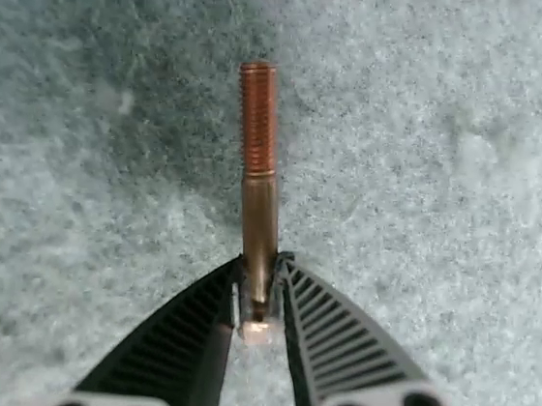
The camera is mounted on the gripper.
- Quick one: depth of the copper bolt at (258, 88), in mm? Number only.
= 115
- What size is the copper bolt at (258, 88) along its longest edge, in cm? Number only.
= 7.1
